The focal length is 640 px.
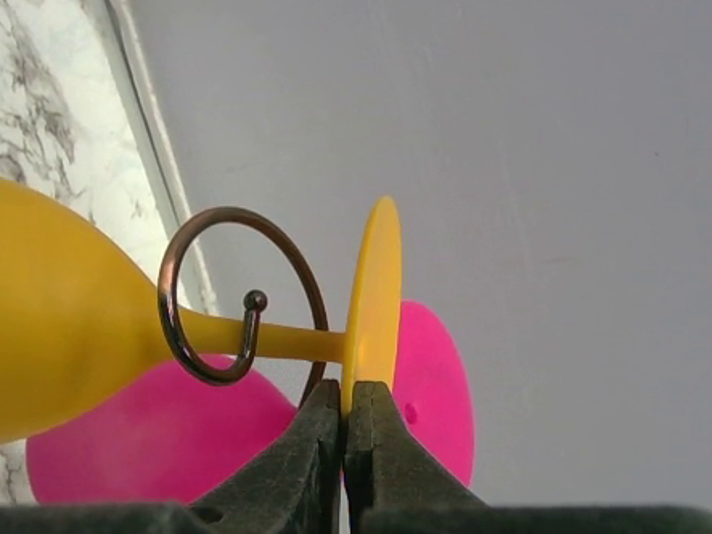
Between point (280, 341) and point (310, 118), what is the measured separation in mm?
408

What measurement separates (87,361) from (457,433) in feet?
0.411

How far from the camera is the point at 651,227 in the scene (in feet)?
1.436

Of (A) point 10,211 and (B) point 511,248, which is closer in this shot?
(A) point 10,211

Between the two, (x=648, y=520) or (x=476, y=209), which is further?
(x=476, y=209)

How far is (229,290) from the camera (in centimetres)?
62.1

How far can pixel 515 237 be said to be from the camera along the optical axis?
19.06 inches

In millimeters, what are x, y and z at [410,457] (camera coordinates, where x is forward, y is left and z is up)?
(94, -8, -29)

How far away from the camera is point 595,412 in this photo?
19.09 inches

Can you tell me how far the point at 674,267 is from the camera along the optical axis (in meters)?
0.437

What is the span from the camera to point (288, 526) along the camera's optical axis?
0.067 metres

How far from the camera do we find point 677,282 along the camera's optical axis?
43.8 cm

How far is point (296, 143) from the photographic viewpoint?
0.551 m

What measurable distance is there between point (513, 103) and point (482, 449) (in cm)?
28.7

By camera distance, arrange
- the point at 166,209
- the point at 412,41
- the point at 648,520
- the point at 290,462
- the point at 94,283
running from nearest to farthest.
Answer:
the point at 648,520
the point at 290,462
the point at 94,283
the point at 412,41
the point at 166,209

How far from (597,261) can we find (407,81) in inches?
7.78

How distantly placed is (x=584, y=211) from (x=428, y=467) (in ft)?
1.328

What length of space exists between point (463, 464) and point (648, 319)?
29.4 cm

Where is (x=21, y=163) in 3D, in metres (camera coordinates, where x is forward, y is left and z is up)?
(0.474, 0.244, 0.075)

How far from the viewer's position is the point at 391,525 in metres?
0.033

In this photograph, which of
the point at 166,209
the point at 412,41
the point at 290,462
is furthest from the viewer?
the point at 166,209

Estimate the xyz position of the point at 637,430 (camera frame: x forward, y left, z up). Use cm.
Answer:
(47.3, -21.8, -12.6)

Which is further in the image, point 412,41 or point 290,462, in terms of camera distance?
point 412,41
